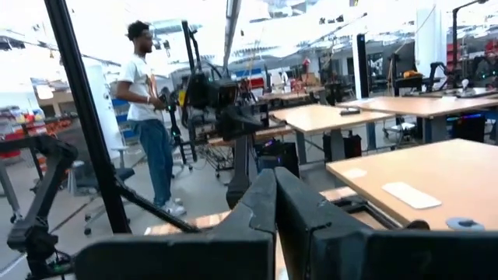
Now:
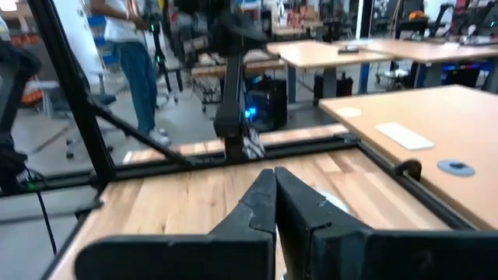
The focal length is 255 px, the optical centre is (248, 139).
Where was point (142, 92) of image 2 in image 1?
[159, 164]
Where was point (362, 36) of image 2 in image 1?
[363, 97]
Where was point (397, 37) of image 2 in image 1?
[396, 94]
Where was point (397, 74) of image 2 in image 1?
[404, 127]
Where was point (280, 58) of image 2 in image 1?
[287, 124]
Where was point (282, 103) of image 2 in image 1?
[294, 164]
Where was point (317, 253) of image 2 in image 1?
on the gripper
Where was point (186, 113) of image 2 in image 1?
[200, 180]
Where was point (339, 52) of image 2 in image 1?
[342, 114]
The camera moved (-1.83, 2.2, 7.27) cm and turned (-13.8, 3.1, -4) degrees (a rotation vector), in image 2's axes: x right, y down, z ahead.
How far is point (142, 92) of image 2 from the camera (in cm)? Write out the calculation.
Match in image 1: (159, 164)
Lens distortion: small
With the camera's turn undone = (159, 164) rotated by (13.8, -3.1, 4) degrees = (143, 95)
Parallax in y = 95 - 92 = 3 px, too small to triangulate
Depth by eye ~ 244.6 cm
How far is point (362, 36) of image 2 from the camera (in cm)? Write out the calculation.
Match in image 1: (363, 97)
Lens distortion: small
With the camera's turn undone = (363, 97) rotated by (13.8, -3.1, 4) degrees = (359, 40)
Parallax in y = 40 - 36 = 4 px, too small to triangulate
Depth by eye ~ 354.1 cm
